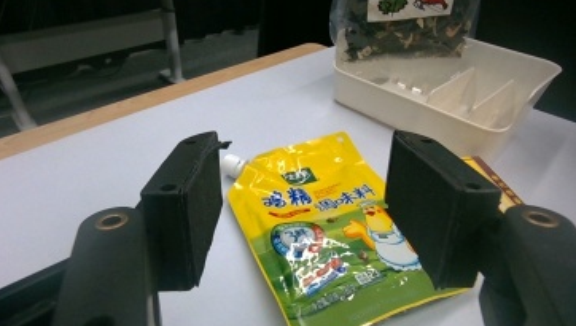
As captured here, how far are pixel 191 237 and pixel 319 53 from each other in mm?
605

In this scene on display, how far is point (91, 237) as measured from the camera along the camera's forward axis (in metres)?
0.067

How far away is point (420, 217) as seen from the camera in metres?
0.092

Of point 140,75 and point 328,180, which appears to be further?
point 140,75

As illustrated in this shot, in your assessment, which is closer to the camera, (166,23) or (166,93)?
(166,93)

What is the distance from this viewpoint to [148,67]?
2083mm

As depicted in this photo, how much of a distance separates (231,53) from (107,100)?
93.5 centimetres

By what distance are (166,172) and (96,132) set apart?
35.4cm

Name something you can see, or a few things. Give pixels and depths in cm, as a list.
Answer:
- tray (457,102): 47.0 cm
- pouch (328,228): 27.0 cm

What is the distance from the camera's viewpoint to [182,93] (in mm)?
493

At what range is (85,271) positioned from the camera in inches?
2.30

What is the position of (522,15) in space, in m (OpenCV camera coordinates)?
(0.347, -0.219, 0.518)

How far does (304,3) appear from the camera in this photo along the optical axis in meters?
1.358

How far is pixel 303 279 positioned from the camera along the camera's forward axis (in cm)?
23.3

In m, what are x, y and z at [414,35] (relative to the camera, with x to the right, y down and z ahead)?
(0.158, -0.158, 0.435)

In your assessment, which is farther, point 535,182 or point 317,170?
point 535,182

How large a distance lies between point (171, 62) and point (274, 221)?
179.9cm

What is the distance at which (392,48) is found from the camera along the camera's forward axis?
442mm
